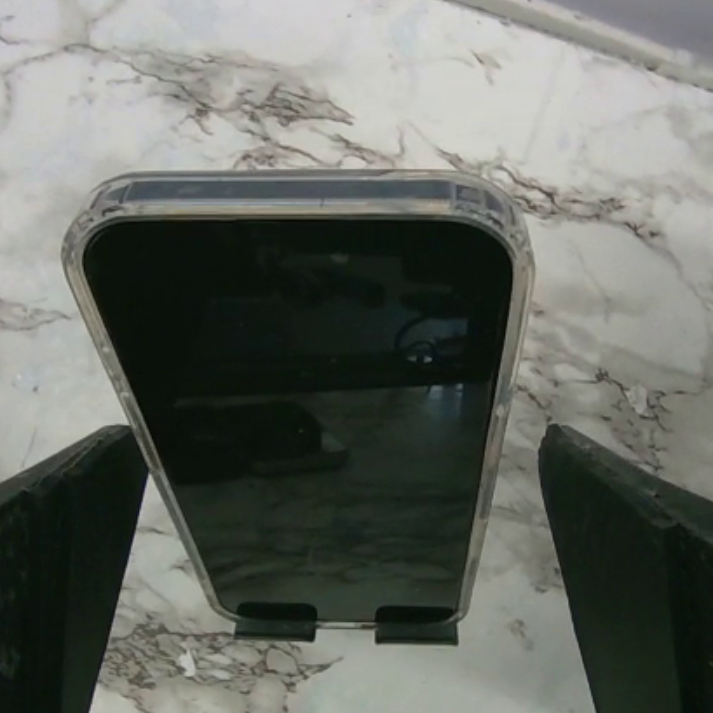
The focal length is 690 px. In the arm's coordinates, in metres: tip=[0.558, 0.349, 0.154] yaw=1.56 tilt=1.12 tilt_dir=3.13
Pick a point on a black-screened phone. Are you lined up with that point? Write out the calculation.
Black-screened phone: pixel (307, 393)
Where the gripper would land if lowered straight down: (337, 443)
Error right in the picture ~ -0.005 m
Error up in the picture ~ 0.007 m
Picture right, in the arm's axes = (cos(yaw), sin(yaw)) = (cos(1.56), sin(1.56)) = (0.011, 1.000)
Picture up, in the arm's axes = (-sin(yaw), cos(yaw)) = (-1.000, 0.011)
Move = error right * picture right + error up * picture up = -0.005 * (0.011, 1.000) + 0.007 * (-1.000, 0.011) = (-0.007, -0.005) m
New position = tip + move = (0.558, 0.349) + (-0.007, -0.005) = (0.551, 0.344) m
Length of the move = sqrt((-0.007)**2 + (-0.005)**2) = 0.009 m
Lined up (within 0.02 m)? 0.009 < 0.02, so yes
